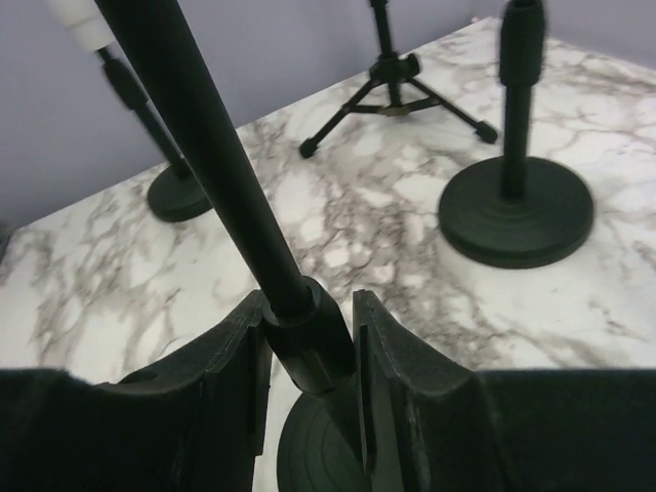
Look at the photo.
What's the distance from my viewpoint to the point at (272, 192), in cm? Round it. 41
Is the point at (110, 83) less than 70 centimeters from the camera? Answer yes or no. yes
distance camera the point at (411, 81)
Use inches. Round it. 16
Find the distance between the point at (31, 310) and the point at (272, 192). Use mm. 268
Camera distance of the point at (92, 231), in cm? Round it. 47
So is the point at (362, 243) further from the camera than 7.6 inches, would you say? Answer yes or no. yes
